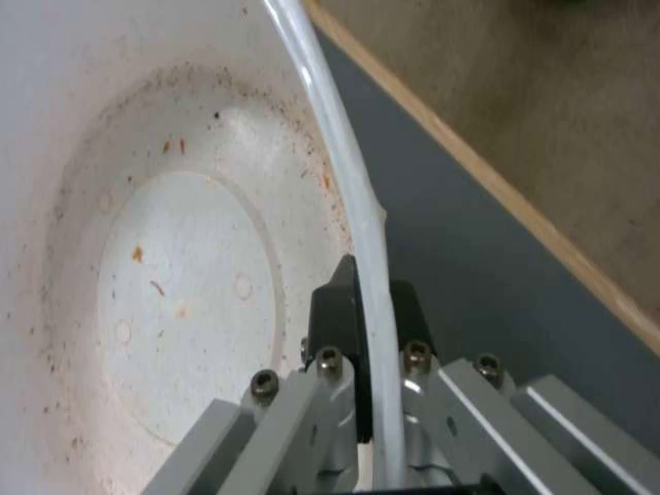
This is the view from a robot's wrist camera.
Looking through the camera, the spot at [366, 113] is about 27.3 centimetres away.
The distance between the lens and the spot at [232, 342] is 16.8 centimetres.
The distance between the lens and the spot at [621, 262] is 73.5 centimetres.
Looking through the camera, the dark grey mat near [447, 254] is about 25.0 centimetres away.
